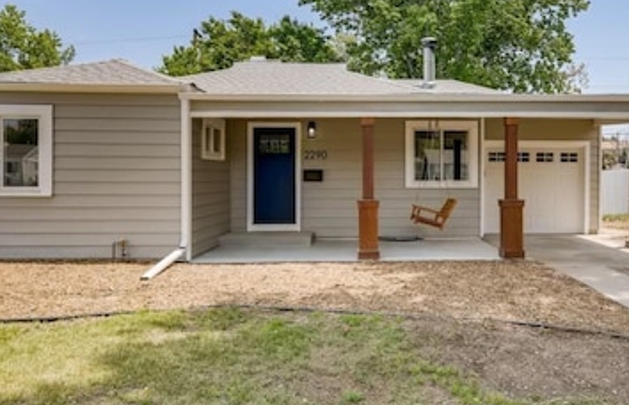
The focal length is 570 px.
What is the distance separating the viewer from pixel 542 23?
21.7m

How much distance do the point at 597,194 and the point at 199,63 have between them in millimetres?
23809

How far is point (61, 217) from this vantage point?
9.11 meters

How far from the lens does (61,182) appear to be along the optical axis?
9039 mm

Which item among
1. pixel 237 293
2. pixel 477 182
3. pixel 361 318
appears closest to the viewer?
pixel 361 318

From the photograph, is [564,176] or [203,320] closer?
[203,320]

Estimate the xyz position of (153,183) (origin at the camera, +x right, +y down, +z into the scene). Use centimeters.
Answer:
(-233, -29, 892)

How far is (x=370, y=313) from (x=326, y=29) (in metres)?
21.2

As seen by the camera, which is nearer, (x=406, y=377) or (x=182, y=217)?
(x=406, y=377)

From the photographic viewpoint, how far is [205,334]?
4.87 meters

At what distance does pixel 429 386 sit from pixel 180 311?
9.31 ft

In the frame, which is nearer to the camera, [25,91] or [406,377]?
[406,377]

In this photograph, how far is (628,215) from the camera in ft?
54.1

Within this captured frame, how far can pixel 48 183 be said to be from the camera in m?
9.01

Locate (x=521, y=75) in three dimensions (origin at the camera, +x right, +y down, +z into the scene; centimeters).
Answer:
(821, -504, 2152)

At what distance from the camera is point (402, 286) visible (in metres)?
6.66

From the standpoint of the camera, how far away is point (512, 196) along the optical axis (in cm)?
843

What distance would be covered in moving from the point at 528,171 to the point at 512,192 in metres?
3.28

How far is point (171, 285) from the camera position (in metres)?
7.08

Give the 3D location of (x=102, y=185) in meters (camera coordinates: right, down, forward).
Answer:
(-3.08, -0.26, 8.99)

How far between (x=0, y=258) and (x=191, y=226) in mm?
2804

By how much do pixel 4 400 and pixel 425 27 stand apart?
61.6ft

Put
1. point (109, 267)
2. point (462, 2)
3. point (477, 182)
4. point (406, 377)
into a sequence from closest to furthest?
point (406, 377) < point (109, 267) < point (477, 182) < point (462, 2)
